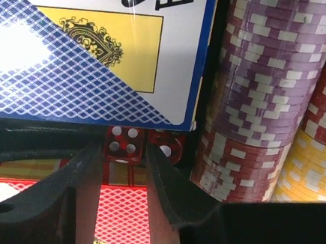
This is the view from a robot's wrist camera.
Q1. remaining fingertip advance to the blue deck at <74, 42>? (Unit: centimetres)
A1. 1.6 centimetres

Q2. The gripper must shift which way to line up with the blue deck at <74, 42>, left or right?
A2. left

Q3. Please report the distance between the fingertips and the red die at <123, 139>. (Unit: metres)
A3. 0.005 metres

